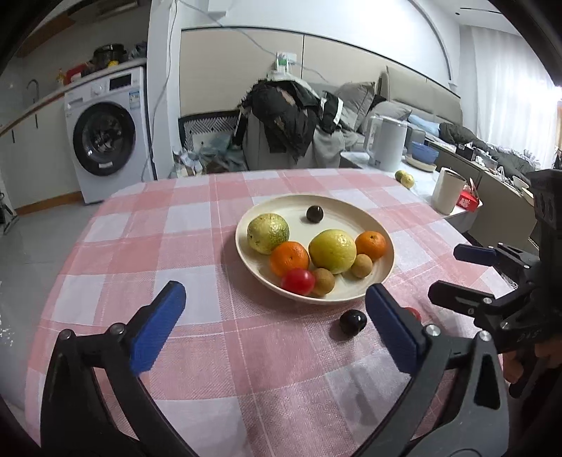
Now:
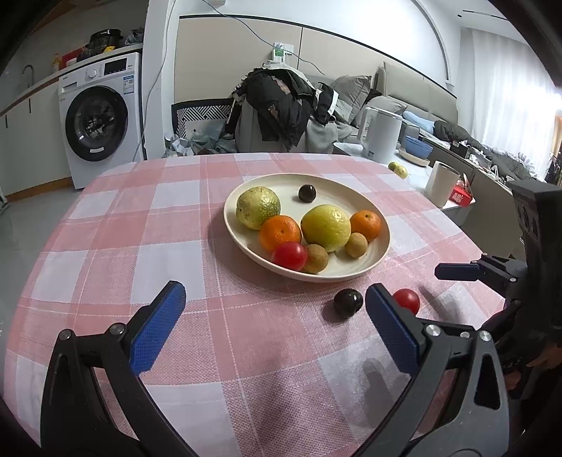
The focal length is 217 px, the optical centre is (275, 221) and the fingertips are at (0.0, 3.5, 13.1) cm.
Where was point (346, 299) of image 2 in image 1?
[351, 319]
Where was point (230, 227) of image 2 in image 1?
[242, 252]
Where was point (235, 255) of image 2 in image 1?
[248, 280]
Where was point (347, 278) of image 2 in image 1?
[352, 300]
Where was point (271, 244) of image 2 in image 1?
[281, 270]
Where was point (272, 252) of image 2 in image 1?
[281, 278]
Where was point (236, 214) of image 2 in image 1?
[247, 240]
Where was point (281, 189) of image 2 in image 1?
[289, 210]
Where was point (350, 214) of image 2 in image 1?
[355, 234]
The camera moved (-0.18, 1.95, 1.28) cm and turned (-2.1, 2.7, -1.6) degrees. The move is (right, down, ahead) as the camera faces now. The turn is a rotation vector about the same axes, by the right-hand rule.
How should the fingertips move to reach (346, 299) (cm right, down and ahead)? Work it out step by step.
Same point in image 1: (351, 319)
Lens distortion: too large to triangulate
Depth by eye ~ 16.9 cm
Right of the camera ~ 6.0 cm
Down from the camera ~ 6.6 cm
Offset = (right, down, depth) - fingertips = (6.0, 6.6, 16.9) - (0.0, 3.5, 13.1) = (6.0, 3.1, 3.8) cm
Between the fingers? no
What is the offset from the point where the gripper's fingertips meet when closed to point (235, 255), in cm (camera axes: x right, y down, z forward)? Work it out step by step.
Same point in image 1: (248, 280)
Lens distortion: small
Corrected for the turn = (248, 280) rotated by (2.1, -2.7, 1.6) degrees = (236, 271)
Shift in y = 271 - 255 = 16 px
Pixels from centre = 271 - 221 = 50 px
Depth = (focal length * move down - pixels from centre * move ahead) / shift = (217 * 1.95 - 50 * 1.28) / 16 = (423.15 - 64) / 16 = 359.15 / 16 = 22.4 cm
Right of the camera = (x - centre x) * depth / focal length = (235 - 275) * 22.4 / 217 = -4.1 cm
Down from the camera = (y - centre y) * depth / focal length = (255 - 221) * 22.4 / 217 = 3.5 cm
Offset = (right, down, depth) - fingertips = (-4.1, 3.5, 22.4) - (0.0, 3.5, 13.1) = (-4.1, 0.0, 9.3) cm
Between the fingers? no
